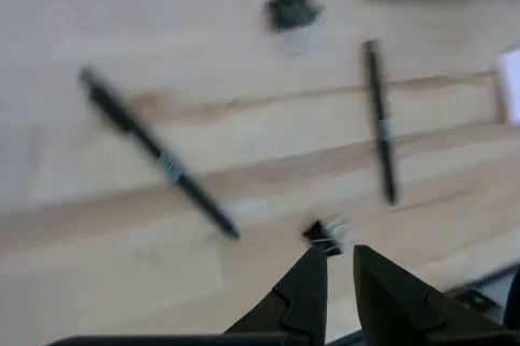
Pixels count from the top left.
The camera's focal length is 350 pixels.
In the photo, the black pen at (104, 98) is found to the left of the gripper.
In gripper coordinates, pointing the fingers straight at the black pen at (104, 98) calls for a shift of 13 centimetres to the left and 4 centimetres up.
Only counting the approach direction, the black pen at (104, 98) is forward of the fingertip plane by 12 centimetres.
